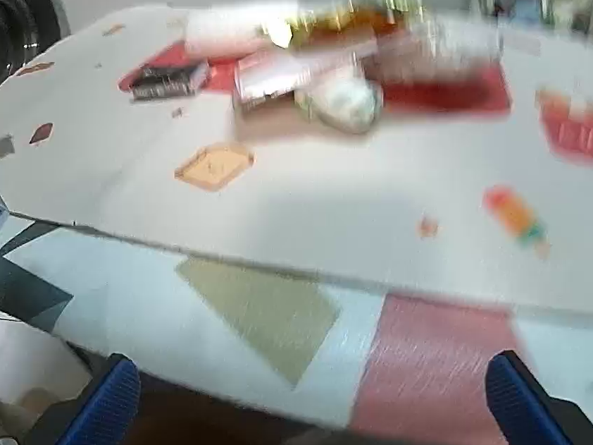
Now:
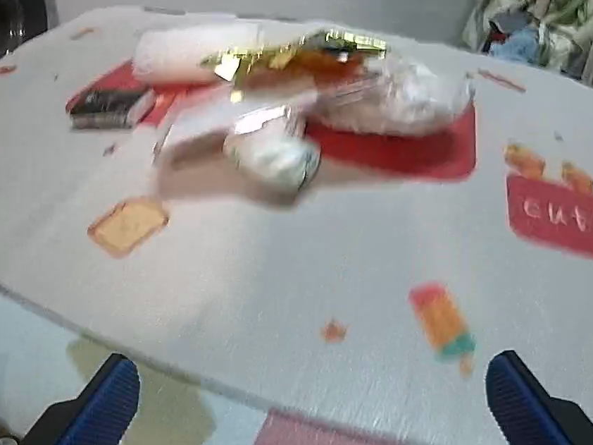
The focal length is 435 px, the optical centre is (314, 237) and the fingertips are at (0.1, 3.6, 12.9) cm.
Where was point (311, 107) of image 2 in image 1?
[369, 58]
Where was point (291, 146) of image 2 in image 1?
[360, 88]
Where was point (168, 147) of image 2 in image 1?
[241, 100]
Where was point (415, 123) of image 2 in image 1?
[460, 69]
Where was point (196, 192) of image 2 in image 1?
[273, 136]
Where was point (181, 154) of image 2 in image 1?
[252, 107]
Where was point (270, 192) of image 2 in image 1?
[342, 131]
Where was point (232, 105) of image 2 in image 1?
[295, 62]
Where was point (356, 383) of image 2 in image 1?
[456, 265]
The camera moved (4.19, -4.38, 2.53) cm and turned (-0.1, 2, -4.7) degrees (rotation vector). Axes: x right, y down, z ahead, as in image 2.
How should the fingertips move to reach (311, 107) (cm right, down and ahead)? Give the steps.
In image 1: (369, 58)
Lens distortion: too large to triangulate
Depth ≈ 25.2 cm
Right of the camera ≈ -0.1 cm
Down from the camera ≈ -7.8 cm
From the fingertips = (right, down, depth) - fingertips = (-0.1, -7.8, 25.2) - (0.1, 3.6, 12.9) = (-0.2, -11.4, 12.3) cm
Between the fingers? no
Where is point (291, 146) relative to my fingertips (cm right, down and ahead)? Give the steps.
In image 1: (360, 88)
Lens distortion: small
Corrected for the turn = (360, 88) rotated by (0.1, -2, 4.7) degrees = (357, 91)
Disparity in x = 357 - 291 = 66 px
Pixels from centre = 357 - 314 = 43 px
Depth = (focal length * move right - pixels from centre * move ahead) / disparity = (435 * 4.19 - 43 * 2.53) / 66 = (1822.65 - 108.79) / 66 = 1713.86 / 66 = 26.0 cm
Right of the camera = (x - centre x) * depth / focal length = (291 - 314) * 26.0 / 435 = -1.4 cm
Down from the camera = (y - centre y) * depth / focal length = (146 - 237) * 26.0 / 435 = -5.4 cm
From the fingertips = (right, down, depth) - fingertips = (-1.4, -5.4, 26.0) - (0.1, 3.6, 12.9) = (-1.5, -9.0, 13.1) cm
Between the fingers? no
